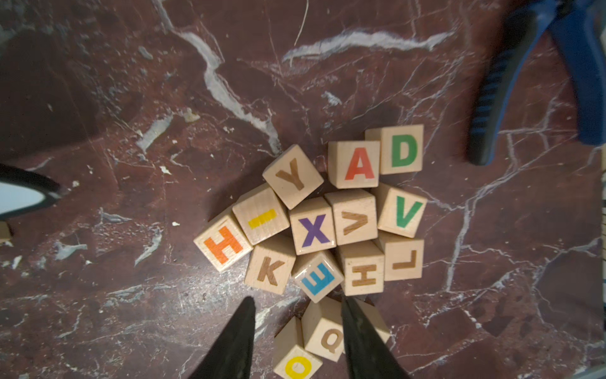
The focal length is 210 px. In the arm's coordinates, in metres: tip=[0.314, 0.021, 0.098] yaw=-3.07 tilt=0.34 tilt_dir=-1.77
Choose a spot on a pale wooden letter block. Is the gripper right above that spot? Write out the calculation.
Pale wooden letter block: at (272, 257)
Spot straight below the gripper: (291, 249)
Gap right in the image ≈ -0.013 m
Gap up in the image ≈ -0.003 m
Image right, in the arm's axes = (cos(yaw), sin(yaw)) = (cos(-3.07), sin(-3.07)) = (-0.997, -0.072)
Image up, in the arm's axes = (-sin(yaw), cos(yaw)) = (0.072, -0.997)
Move = gap right * image right + gap up * image up = -0.013 * (-0.997, -0.072) + (-0.003) * (0.072, -0.997) = (0.013, 0.004) m
Target = tip + move = (0.314, 0.021) + (0.013, 0.004) = (0.327, 0.025) m
Length of the move = sqrt(0.013^2 + 0.004^2) = 0.014 m
Lined up (within 0.02 m)? 0.014 < 0.02, so yes
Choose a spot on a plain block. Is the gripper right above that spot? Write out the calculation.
Plain block: at (293, 177)
Spot straight below the gripper: (291, 249)
Gap right in the image ≈ 0.001 m
Gap up in the image ≈ 0.050 m
Image right, in the arm's axes = (cos(yaw), sin(yaw)) = (cos(-3.07), sin(-3.07)) = (-0.997, -0.072)
Image up, in the arm's axes = (-sin(yaw), cos(yaw)) = (0.072, -0.997)
Move = gap right * image right + gap up * image up = 0.001 * (-0.997, -0.072) + 0.050 * (0.072, -0.997) = (0.003, -0.050) m
Target = tip + move = (0.314, 0.021) + (0.003, -0.050) = (0.317, -0.029) m
Length of the move = sqrt(0.003^2 + (-0.050)^2) = 0.050 m
Lined up (within 0.02 m)? 0.050 >= 0.02, so no
